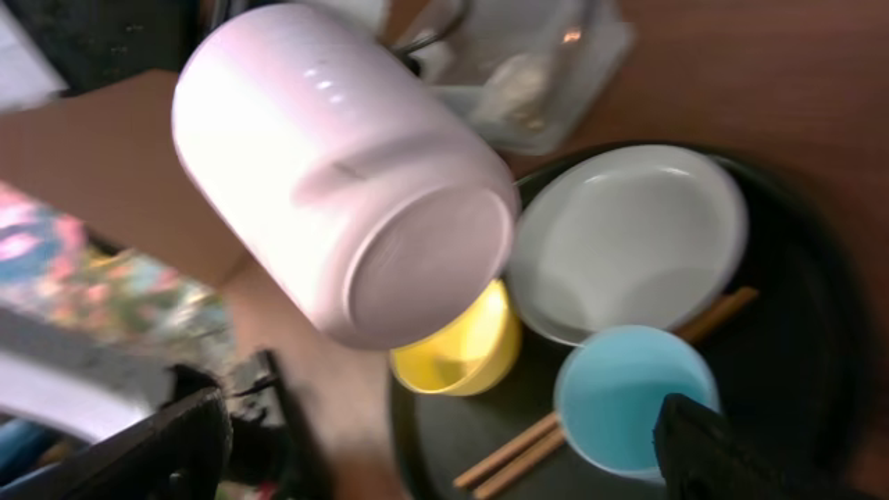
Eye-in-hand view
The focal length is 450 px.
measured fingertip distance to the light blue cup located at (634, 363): 8.0 inches
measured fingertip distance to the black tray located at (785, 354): 10.5 inches
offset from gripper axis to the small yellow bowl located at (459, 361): 0.6 inches to the right, then 7.9 inches down
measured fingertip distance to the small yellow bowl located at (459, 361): 13.2 inches
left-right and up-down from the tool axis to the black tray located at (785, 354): 8.0 inches to the right, then 3.8 inches down
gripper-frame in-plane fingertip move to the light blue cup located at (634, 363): 4.4 inches to the right, then 3.8 inches down
